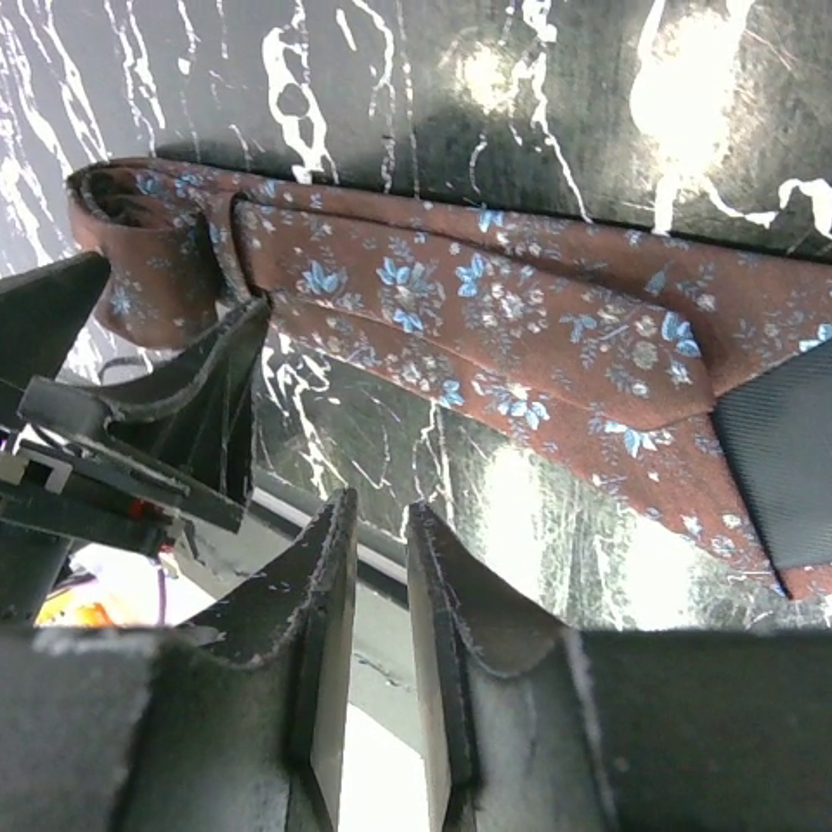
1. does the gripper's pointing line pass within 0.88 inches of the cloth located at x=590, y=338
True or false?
False
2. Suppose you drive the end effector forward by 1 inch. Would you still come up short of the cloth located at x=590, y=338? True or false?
True
